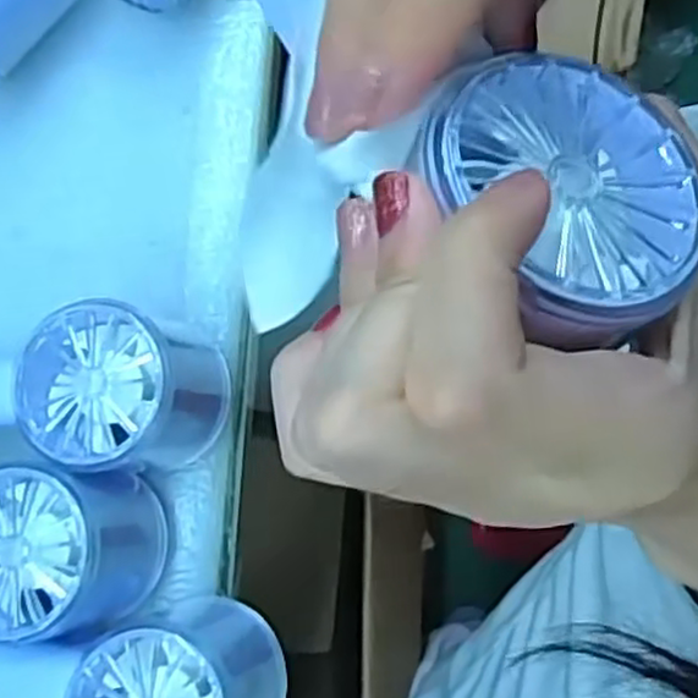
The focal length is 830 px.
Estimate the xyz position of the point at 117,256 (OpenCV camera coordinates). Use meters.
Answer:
(-0.094, -0.038, 0.345)

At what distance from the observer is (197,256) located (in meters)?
0.34

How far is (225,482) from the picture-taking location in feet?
1.10

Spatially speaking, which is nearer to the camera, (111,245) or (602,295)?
(602,295)

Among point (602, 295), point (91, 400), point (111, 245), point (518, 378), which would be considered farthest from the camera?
point (111, 245)

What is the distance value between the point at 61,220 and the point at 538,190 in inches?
10.44

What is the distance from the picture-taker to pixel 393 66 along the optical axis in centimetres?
13.9

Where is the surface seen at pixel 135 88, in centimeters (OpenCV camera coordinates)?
(-9.0, -11.0, 35.4)

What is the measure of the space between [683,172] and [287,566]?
67.1cm

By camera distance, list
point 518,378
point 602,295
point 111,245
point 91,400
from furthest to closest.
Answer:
point 111,245 → point 91,400 → point 602,295 → point 518,378

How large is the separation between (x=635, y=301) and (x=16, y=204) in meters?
0.28

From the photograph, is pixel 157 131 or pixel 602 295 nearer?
pixel 602 295

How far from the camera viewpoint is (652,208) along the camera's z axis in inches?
6.06

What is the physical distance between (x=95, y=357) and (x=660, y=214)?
7.90 inches

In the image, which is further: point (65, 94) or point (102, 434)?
point (65, 94)

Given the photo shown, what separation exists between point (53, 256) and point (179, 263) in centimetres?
5.1

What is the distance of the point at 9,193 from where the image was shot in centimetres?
34.8

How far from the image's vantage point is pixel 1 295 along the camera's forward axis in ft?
1.13

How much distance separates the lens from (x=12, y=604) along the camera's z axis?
0.921ft

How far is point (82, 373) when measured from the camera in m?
0.29

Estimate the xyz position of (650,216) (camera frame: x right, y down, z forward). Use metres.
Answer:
(0.057, -0.025, 0.153)

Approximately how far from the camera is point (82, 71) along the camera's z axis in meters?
0.35
